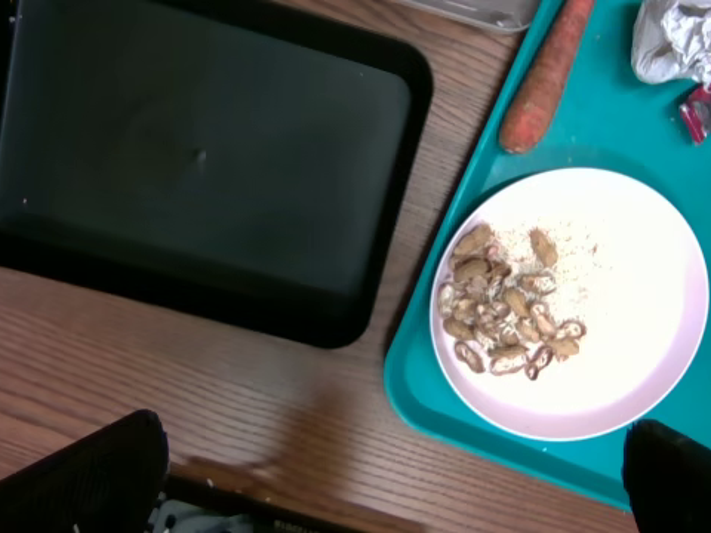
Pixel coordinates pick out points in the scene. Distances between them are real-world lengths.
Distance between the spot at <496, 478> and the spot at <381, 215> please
8.5 inches
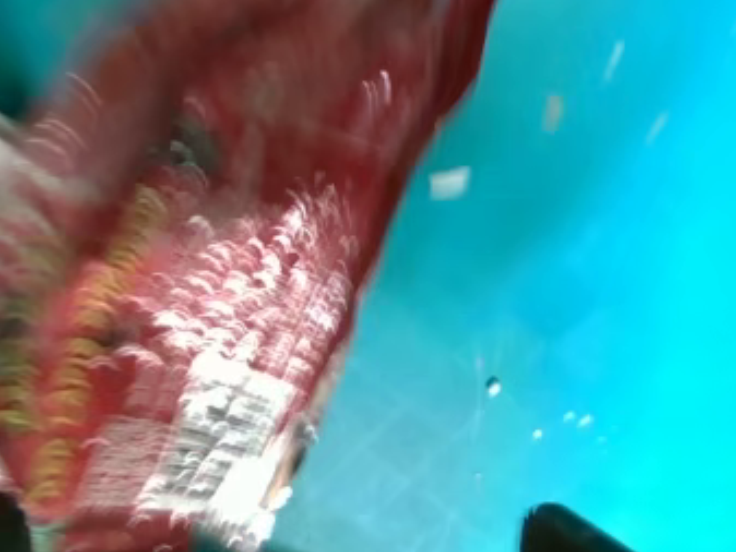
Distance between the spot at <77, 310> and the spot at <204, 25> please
1.5 inches
